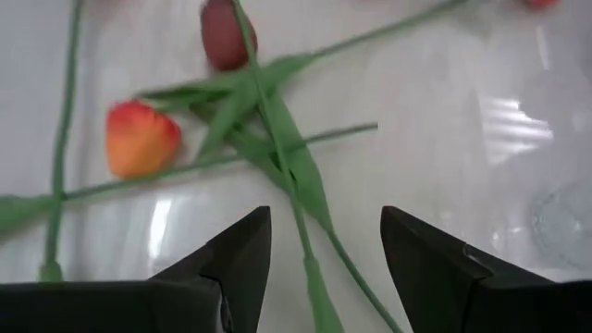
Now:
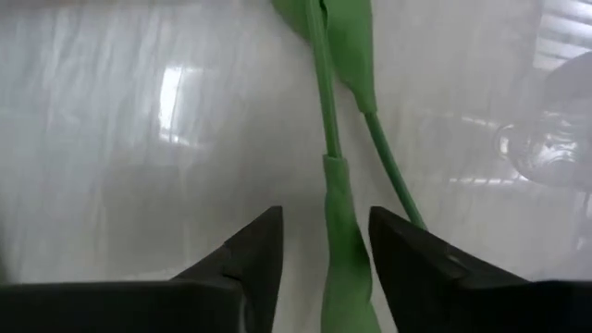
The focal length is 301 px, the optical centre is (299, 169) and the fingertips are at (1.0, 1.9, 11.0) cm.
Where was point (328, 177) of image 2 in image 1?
[308, 272]
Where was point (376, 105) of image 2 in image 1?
[332, 224]
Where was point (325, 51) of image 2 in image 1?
[297, 199]
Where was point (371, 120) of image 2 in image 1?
[332, 236]
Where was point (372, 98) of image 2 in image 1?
[328, 219]
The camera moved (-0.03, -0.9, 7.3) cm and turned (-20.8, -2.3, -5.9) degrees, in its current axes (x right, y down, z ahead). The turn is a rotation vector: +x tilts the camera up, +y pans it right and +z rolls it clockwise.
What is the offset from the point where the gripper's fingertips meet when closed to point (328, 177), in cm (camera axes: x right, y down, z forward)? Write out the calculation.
Same point in image 1: (308, 272)
Lens distortion: small, but there's too little parallax to triangulate reliably
Estimated depth ≈ 10.2 cm
Right of the camera = (x - centre x) · depth / focal length = (328 - 299) · 10.2 / 301 = 1.0 cm
Down from the camera = (y - centre y) · depth / focal length = (177 - 169) · 10.2 / 301 = 0.3 cm
Offset = (right, down, depth) - fingertips = (1.0, 0.3, 10.2) - (1.0, 1.9, 11.0) = (0.0, -1.6, -0.8) cm
Is that point where the fingertips would close? no
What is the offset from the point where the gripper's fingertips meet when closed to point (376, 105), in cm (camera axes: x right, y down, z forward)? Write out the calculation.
Same point in image 1: (332, 224)
Lens distortion: small
Corrected for the turn = (332, 224) rotated by (20.8, 2.3, 5.9) degrees = (344, 117)
Disparity in x = 344 - 376 = -32 px
Pixels from centre = 344 - 299 = 45 px
Depth = (focal length · move right - pixels from centre · move ahead) / disparity = (301 · (-0.03) - 45 · 7.3) / (-32) = (-9.03 - 328.5) / (-32) = -337.53 / (-32) = 10.5 cm
Right of the camera = (x - centre x) · depth / focal length = (376 - 299) · 10.5 / 301 = 2.7 cm
Down from the camera = (y - centre y) · depth / focal length = (105 - 169) · 10.5 / 301 = -2.2 cm
Offset = (right, down, depth) - fingertips = (2.7, -2.2, 10.5) - (1.0, 1.9, 11.0) = (1.7, -4.1, -0.5) cm
Is that point where the fingertips would close? no
